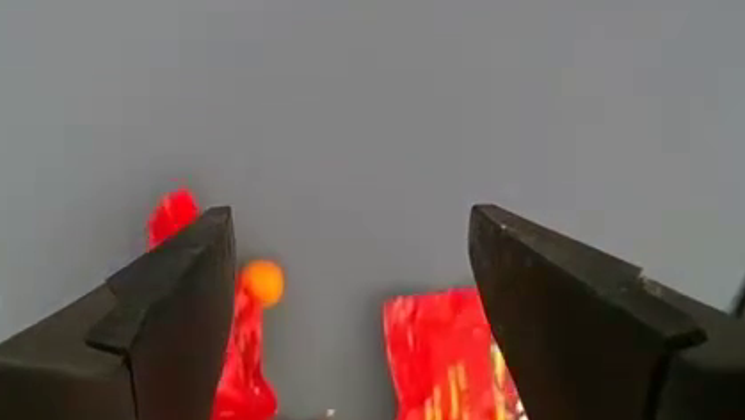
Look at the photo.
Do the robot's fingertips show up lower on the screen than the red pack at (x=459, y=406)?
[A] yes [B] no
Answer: [B] no
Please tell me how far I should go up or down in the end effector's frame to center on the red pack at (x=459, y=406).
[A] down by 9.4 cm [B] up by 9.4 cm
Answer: [A] down by 9.4 cm
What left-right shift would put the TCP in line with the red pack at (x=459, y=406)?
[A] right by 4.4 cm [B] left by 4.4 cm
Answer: [A] right by 4.4 cm
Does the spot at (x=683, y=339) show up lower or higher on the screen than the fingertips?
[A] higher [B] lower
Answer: [B] lower
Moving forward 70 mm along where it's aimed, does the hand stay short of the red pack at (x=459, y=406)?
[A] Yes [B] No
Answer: [B] No
